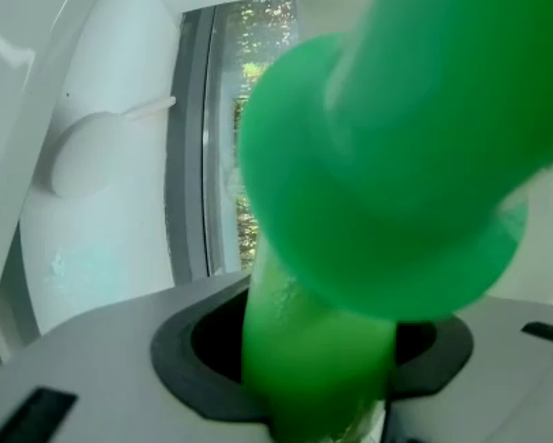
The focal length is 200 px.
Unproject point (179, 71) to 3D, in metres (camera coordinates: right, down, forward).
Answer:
(-0.249, -0.341, 0.396)

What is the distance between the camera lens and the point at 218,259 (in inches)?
23.45

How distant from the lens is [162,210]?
430 millimetres

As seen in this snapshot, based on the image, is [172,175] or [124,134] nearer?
[124,134]

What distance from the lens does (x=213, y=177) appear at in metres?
0.540

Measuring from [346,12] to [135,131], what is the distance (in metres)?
0.465

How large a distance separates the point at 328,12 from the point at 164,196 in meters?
0.509

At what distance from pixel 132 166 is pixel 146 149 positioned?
0.159 ft

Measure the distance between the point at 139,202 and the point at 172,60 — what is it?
319mm

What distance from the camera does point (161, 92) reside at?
1.179ft

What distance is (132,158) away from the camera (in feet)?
1.101

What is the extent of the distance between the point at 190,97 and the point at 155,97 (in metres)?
0.082

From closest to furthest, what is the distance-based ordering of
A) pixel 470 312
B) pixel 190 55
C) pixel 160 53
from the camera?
1. pixel 470 312
2. pixel 160 53
3. pixel 190 55

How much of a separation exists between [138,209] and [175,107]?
238mm

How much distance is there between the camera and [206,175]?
0.508m

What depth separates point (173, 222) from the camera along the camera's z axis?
43.7 centimetres

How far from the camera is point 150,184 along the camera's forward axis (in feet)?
1.277

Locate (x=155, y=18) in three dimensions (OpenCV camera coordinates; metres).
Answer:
(-0.274, -0.392, 0.273)

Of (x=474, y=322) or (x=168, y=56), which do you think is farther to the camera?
(x=168, y=56)

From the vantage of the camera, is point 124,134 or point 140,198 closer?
point 124,134

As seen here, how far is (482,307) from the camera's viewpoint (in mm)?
262

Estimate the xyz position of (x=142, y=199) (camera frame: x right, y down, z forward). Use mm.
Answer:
(-259, -32, 374)

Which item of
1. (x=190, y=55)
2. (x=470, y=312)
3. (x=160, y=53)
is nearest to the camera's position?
(x=470, y=312)
